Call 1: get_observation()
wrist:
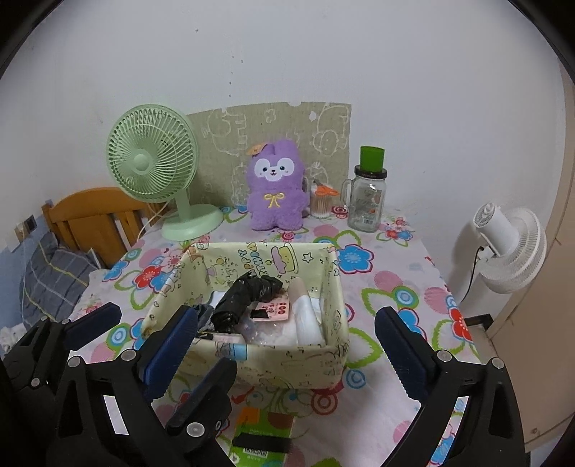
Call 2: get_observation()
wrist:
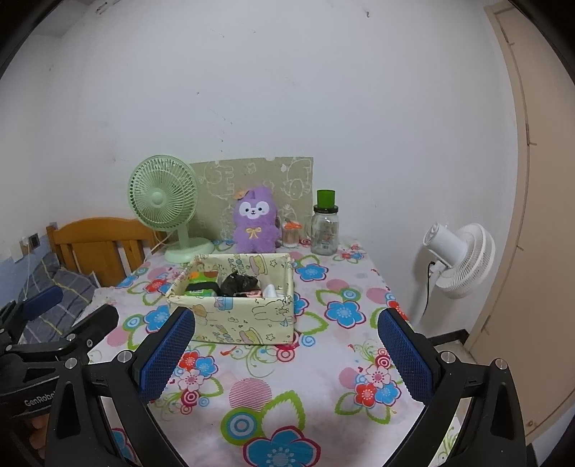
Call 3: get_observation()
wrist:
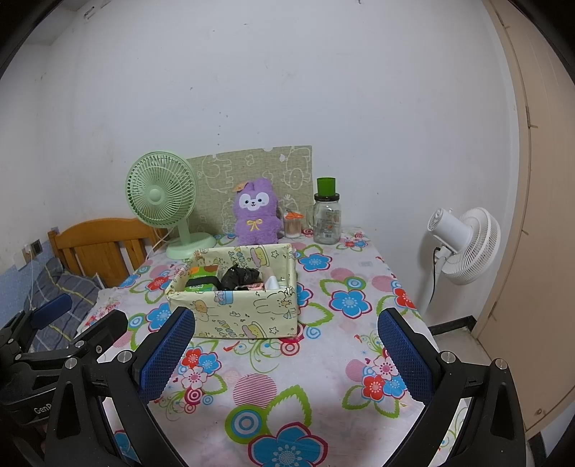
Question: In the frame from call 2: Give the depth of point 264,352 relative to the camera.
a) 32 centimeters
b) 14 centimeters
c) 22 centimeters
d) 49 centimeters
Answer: a

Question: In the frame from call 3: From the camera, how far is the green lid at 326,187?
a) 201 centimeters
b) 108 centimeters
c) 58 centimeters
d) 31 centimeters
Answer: c

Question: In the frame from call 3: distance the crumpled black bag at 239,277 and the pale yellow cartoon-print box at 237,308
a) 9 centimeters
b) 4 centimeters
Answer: a

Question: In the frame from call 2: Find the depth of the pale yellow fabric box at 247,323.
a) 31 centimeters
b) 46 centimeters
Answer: a

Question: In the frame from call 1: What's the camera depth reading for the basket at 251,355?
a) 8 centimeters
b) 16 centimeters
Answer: b

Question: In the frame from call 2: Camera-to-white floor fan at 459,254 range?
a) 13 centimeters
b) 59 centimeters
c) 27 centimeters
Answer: b

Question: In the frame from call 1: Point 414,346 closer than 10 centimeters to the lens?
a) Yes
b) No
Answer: a

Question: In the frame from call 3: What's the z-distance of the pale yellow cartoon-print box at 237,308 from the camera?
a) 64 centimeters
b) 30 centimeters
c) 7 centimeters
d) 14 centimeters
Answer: b

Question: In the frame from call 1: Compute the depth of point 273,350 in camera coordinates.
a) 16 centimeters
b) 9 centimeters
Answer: a

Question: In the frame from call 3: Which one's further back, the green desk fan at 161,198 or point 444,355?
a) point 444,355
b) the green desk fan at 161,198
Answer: b

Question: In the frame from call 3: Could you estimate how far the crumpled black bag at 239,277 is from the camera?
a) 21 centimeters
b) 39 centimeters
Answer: b

